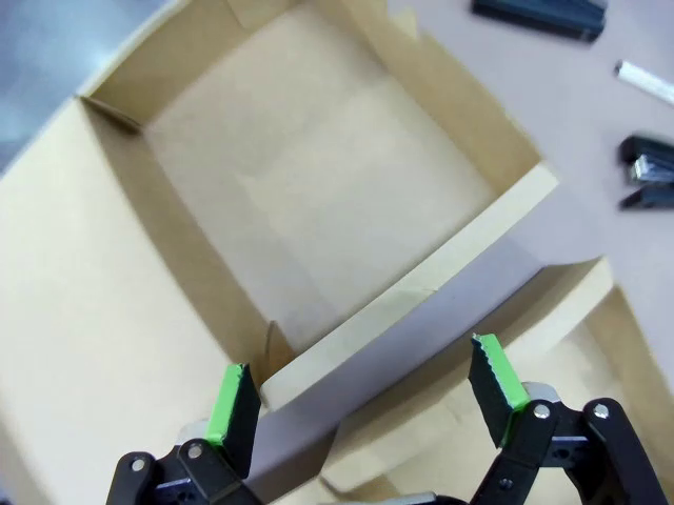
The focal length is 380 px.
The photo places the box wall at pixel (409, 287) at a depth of seventeen centimetres.
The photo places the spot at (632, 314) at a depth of seventeen centimetres.
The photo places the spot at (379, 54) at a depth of twenty-six centimetres.
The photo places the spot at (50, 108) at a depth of thirty-one centimetres.
